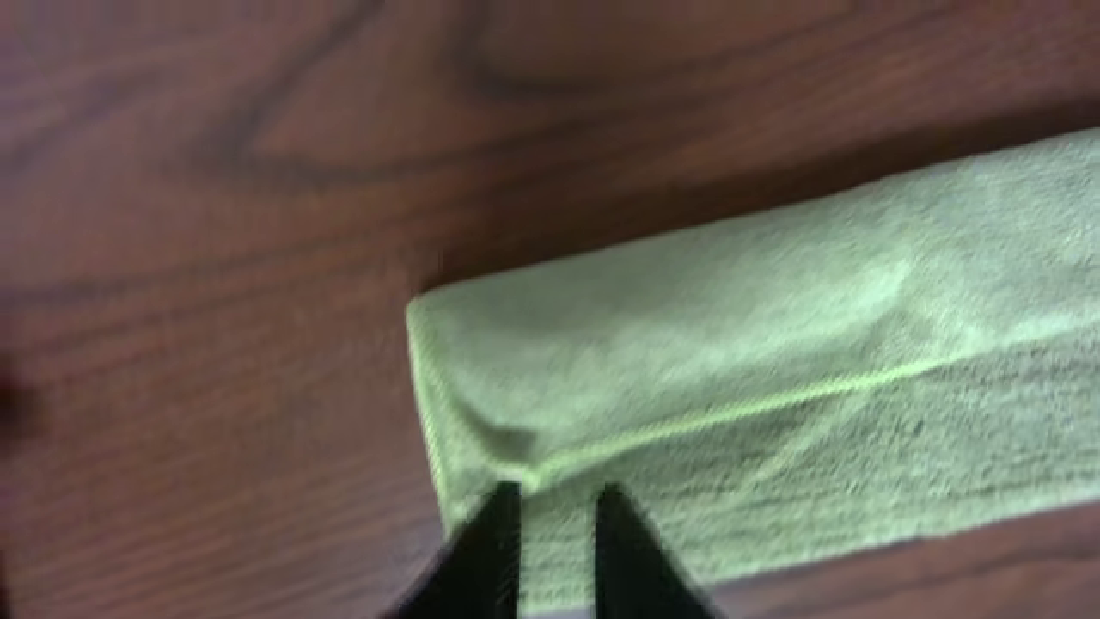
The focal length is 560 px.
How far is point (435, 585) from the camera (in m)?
0.061
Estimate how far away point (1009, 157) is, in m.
0.188
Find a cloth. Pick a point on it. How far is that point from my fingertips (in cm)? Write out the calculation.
Where the fingertips would meet: pixel (549, 508), depth ≈ 9.5 cm
Cloth: pixel (774, 379), depth ≈ 18.2 cm
Forward = object depth - fingertip depth = 18.2 - 9.5 = 8.7 cm
Right of the fingertips ≈ 7.3 cm
Down from the fingertips ≈ -1.1 cm
Distance = √(forward² + right² + down²) = √(8.7² + 7.3² + (-1.1)²) = 11.4 cm
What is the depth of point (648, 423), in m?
0.185
